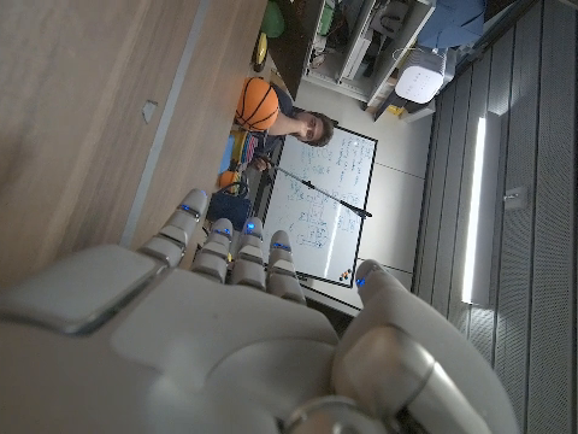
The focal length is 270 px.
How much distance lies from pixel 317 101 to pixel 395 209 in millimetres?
1200

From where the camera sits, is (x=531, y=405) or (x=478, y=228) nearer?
(x=531, y=405)

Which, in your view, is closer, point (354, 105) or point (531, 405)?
point (531, 405)

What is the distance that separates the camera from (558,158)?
4.379 feet

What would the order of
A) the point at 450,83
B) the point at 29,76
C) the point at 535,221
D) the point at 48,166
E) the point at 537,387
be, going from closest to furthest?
the point at 29,76
the point at 48,166
the point at 537,387
the point at 535,221
the point at 450,83

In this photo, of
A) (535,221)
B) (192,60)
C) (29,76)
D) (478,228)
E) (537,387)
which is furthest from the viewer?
(478,228)

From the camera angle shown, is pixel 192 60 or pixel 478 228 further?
pixel 478 228

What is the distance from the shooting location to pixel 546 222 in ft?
4.349

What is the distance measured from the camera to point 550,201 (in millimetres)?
1321

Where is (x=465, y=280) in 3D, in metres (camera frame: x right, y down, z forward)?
(1.122, 0.371, 1.619)

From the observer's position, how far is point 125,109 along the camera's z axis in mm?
187

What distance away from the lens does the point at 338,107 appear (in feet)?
8.448

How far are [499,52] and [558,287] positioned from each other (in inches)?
65.17

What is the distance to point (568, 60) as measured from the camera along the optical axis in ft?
4.593

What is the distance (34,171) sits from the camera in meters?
0.132

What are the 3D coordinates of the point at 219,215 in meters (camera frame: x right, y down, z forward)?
(-0.170, -0.004, 0.674)

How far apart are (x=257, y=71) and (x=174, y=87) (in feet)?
2.020

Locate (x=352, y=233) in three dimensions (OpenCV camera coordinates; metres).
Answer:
(0.513, 0.122, 2.111)

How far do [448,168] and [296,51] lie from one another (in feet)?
6.378

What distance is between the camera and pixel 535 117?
4.985 feet

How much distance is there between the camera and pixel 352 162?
2.209 metres

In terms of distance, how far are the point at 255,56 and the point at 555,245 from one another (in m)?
1.603

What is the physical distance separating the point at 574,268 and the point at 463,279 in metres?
0.674
